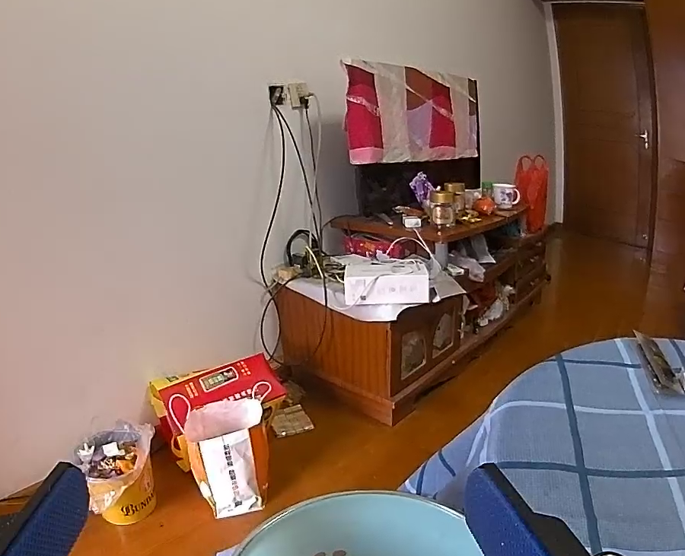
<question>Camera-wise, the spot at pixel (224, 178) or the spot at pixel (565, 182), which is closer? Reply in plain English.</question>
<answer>The spot at pixel (224, 178).</answer>
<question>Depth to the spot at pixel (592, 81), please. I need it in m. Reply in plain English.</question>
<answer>Depth: 3.39 metres.</answer>
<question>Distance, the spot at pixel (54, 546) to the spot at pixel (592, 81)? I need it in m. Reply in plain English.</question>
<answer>They're about 4.38 metres apart.</answer>
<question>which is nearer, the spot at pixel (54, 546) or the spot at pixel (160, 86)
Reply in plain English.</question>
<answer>It looks like the spot at pixel (54, 546) is nearer.</answer>
